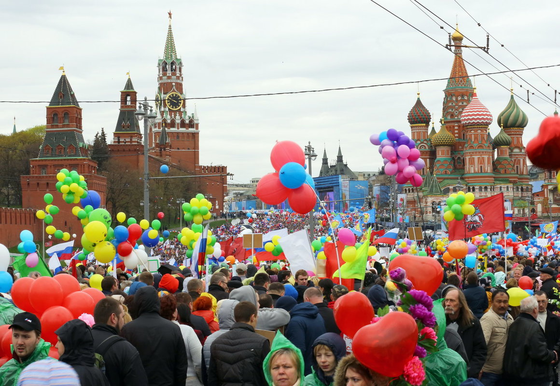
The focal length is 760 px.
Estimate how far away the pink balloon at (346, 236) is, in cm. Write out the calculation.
Endpoints: (337, 237), (355, 237)
Real span ≈ 28.3 cm
Span in pixels = 355 − 337 = 18 px
Depth = focal length × real span / span in pixels = 760 × 28.3 / 18 = 1194.9 cm
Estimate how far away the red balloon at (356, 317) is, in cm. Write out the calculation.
Endpoints: (337, 327), (369, 300)
Real span ≈ 27.7 cm
Span in pixels = √((369 − 337)² + (327 − 300)²) = 42 px
Depth = focal length × real span / span in pixels = 760 × 27.7 / 42 = 501.2 cm
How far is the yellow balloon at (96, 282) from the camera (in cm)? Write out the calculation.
Endpoints: (98, 274), (98, 289)
Real span ≈ 20.3 cm
Span in pixels = 289 − 274 = 15 px
Depth = focal length × real span / span in pixels = 760 × 20.3 / 15 = 1028.5 cm
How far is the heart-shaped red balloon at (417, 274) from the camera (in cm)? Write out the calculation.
Endpoints: (395, 257), (437, 288)
Real span ≈ 36.0 cm
Span in pixels = √((437 − 395)² + (288 − 257)²) = 52 px
Depth = focal length × real span / span in pixels = 760 × 36.0 / 52 = 526.2 cm
